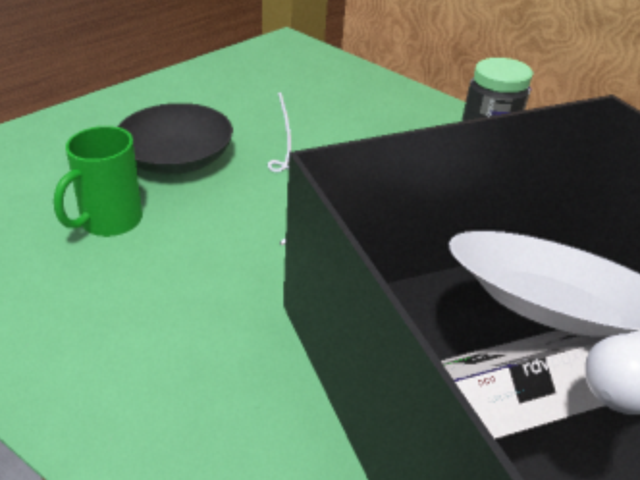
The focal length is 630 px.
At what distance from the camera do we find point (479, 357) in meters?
0.50

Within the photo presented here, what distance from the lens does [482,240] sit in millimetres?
554

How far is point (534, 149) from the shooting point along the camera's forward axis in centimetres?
58.8

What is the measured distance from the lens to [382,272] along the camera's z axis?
24.23 inches

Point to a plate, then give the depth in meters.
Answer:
(561,284), 0.541 meters

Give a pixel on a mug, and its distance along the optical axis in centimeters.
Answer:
[101,182], 60.9 centimeters

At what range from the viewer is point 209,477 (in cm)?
46.3

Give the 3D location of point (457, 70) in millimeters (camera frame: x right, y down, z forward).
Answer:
(231, -291, 1112)

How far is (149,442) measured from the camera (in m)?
0.48

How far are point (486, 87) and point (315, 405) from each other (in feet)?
1.21

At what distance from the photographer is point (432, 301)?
2.014ft

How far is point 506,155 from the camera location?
578 mm

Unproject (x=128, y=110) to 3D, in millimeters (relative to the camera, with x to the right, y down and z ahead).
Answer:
(-272, -183, 863)
